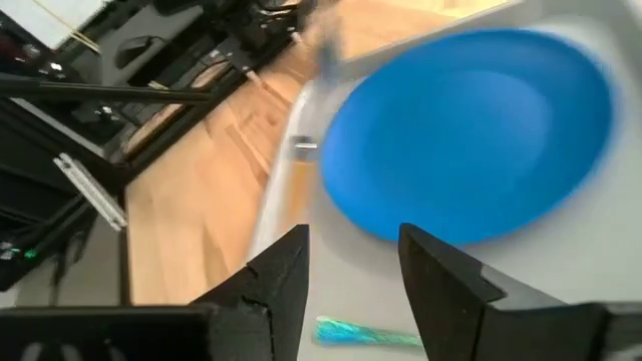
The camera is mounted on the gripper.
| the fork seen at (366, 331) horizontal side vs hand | right |
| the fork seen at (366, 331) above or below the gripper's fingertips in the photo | below |
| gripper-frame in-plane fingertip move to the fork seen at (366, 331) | right: 0.7 inches / down: 5.2 inches |
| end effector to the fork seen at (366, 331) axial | 3.5 inches |
